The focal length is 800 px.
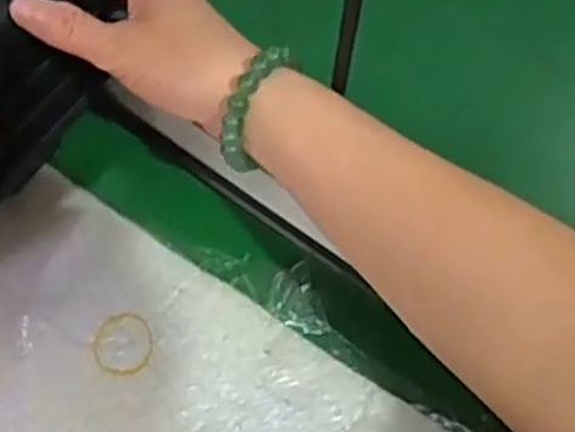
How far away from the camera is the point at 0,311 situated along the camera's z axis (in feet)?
1.343

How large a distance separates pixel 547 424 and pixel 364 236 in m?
0.098

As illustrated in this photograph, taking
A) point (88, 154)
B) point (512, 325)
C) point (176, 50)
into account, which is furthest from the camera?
point (88, 154)

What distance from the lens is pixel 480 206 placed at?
319 millimetres

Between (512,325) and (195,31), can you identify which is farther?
(195,31)

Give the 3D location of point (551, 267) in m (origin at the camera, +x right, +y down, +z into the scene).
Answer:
(0.097, 0.019, 0.301)

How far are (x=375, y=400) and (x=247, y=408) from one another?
6.3 centimetres

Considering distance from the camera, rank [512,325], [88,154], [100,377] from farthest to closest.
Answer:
[88,154]
[100,377]
[512,325]

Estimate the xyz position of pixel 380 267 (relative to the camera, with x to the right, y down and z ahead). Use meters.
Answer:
(0.039, 0.021, 0.339)

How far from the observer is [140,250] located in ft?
1.409

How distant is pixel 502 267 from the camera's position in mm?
308

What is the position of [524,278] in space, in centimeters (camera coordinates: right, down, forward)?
(8.7, 2.3, 30.3)

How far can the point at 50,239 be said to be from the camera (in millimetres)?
429

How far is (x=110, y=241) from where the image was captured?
431mm

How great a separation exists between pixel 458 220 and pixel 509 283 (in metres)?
0.031

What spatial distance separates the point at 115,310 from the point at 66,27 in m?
0.146

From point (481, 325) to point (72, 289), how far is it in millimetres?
214

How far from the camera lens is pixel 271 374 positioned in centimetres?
40.8

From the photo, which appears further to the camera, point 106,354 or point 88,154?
point 88,154

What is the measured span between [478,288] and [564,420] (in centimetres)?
5.5

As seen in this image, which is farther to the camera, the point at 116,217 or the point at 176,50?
the point at 116,217

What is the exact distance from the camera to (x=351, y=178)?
1.075 ft

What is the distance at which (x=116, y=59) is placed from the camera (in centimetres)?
36.1
